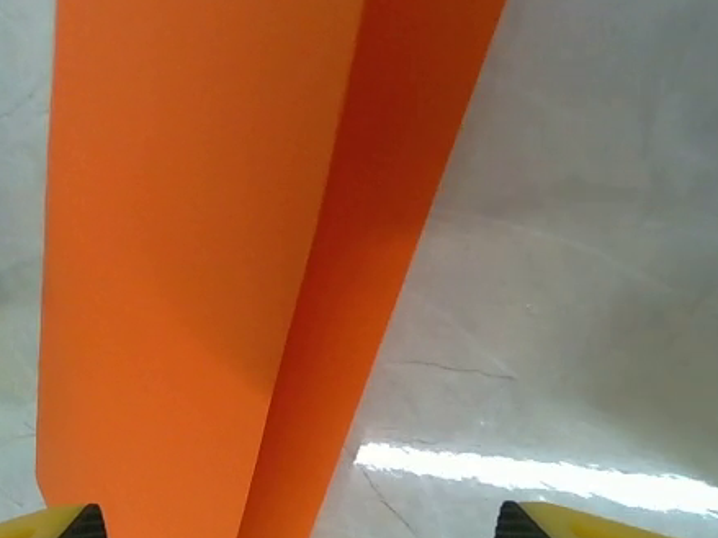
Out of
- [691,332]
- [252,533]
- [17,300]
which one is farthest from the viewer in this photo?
[17,300]

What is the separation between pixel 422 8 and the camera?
104mm

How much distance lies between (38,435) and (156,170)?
0.367 ft

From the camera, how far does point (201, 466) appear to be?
145 mm

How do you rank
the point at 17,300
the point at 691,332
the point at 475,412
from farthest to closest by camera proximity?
1. the point at 17,300
2. the point at 475,412
3. the point at 691,332

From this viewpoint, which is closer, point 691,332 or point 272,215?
point 691,332

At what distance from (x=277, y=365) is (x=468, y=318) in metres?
0.039

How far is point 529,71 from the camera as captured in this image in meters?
0.102

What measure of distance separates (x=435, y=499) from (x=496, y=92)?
0.079m

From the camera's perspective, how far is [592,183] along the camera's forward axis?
0.102 meters

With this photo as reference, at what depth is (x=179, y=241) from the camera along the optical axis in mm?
135

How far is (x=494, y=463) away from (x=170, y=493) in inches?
3.17

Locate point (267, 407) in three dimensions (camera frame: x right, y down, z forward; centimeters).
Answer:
(-1.9, 2.9, 13.2)

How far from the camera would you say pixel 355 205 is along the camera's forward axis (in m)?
0.116

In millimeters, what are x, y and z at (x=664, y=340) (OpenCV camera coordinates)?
(46, 11, 103)

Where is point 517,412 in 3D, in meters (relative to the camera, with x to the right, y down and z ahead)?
(0.028, 0.026, 0.117)

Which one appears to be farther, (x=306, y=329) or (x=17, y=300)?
(x=17, y=300)

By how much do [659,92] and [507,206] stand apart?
0.087 ft

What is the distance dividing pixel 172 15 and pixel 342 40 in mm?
39

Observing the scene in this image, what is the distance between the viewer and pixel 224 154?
0.124 meters

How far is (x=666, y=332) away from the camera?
0.102 m

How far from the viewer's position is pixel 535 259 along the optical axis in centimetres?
10.9

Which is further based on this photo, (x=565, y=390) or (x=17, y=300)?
(x=17, y=300)
